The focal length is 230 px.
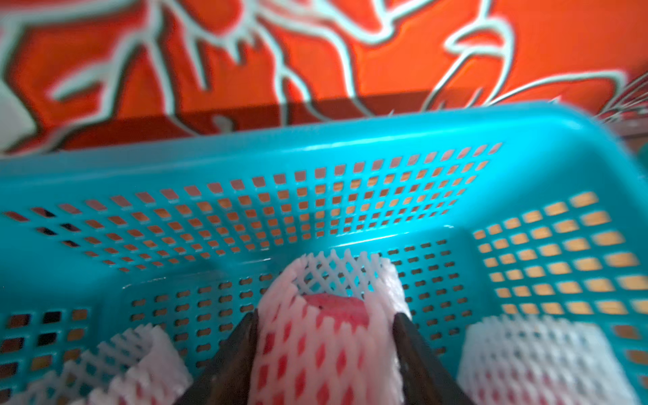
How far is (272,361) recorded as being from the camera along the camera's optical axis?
0.233 feet

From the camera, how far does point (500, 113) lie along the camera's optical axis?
0.402 ft

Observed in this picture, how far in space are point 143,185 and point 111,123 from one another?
96mm

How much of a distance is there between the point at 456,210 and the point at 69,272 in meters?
0.267

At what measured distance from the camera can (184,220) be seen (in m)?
0.127

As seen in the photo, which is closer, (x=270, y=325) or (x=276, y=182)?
(x=270, y=325)

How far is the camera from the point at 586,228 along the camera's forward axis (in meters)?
0.128

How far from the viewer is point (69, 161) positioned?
0.093m

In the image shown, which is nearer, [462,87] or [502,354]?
[502,354]

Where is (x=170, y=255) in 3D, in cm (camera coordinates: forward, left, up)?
(15.3, 10.6, -3.7)

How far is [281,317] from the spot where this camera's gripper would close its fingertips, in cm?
2.5

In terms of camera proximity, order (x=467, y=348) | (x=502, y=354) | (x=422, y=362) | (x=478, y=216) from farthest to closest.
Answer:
(x=478, y=216)
(x=467, y=348)
(x=502, y=354)
(x=422, y=362)

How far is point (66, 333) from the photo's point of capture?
0.446ft

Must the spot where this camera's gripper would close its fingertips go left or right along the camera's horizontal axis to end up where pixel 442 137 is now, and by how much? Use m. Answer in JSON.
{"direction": "right", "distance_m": 0.060}

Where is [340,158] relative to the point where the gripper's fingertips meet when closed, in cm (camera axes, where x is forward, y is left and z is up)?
(1.9, -0.6, 6.8)

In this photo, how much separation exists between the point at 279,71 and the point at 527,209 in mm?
187

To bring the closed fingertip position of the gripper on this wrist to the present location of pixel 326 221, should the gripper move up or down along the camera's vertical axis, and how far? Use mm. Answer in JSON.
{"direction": "up", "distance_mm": 34}

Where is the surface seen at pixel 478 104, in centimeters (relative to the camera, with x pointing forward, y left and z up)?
(21.8, -14.4, 8.2)

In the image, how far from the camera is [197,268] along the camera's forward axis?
17.2cm

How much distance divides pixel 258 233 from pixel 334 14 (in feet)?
0.435

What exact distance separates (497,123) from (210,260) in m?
0.201

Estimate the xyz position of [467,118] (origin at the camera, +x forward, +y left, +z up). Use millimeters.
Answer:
(120, -73, 38)

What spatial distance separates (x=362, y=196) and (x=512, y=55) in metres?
0.161

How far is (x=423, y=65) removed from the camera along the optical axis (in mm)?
167

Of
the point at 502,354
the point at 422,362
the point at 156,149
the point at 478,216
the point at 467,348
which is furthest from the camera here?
the point at 478,216

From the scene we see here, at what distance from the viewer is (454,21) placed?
0.143 m

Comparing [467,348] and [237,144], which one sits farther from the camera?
[467,348]
